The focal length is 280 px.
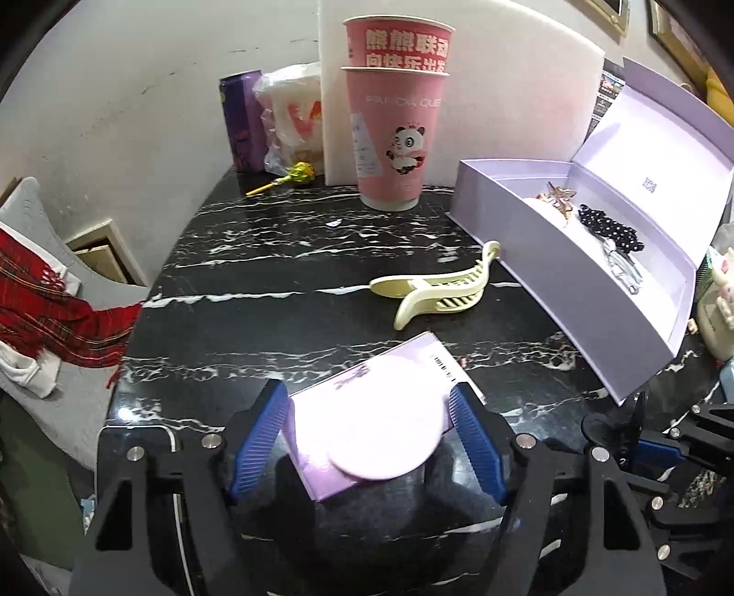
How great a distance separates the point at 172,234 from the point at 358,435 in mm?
698

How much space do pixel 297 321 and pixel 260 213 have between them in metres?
0.145

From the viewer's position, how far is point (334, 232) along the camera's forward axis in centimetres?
22.9

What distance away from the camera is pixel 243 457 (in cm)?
6.7

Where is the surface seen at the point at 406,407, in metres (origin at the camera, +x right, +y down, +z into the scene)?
(0.016, 0.039, 0.108)

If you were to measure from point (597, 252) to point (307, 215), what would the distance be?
12.11 inches

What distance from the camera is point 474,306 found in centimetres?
17.8

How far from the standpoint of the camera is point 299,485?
11.0 cm

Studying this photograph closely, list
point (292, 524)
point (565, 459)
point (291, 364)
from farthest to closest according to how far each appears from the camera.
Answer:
point (291, 364) → point (292, 524) → point (565, 459)

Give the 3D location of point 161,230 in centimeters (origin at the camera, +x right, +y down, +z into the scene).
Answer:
(-50.4, -19.7, 54.1)

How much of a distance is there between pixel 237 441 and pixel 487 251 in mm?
187

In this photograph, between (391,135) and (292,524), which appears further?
(391,135)

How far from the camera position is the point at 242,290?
187 millimetres

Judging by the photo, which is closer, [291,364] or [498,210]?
[291,364]

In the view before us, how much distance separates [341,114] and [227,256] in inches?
6.83

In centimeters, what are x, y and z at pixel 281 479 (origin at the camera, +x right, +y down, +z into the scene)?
(-4.0, 8.0, 11.1)

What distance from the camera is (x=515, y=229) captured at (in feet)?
0.594

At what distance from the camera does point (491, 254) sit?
0.194 metres

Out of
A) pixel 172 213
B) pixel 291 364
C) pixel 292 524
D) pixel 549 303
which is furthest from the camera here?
pixel 172 213

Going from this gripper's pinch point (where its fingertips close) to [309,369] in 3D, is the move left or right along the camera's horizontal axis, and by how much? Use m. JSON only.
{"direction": "left", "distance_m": 0.030}

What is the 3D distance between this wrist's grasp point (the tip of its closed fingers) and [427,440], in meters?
0.042

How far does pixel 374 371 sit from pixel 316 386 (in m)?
0.028

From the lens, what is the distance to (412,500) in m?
0.106

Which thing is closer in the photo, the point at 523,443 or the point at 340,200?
the point at 523,443

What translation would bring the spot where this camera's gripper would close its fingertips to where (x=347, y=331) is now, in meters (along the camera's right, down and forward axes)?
(-0.011, -0.022, 0.036)

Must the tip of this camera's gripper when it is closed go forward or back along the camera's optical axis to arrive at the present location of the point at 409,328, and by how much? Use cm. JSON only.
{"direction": "forward", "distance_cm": 3.7}

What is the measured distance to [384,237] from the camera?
0.225 meters
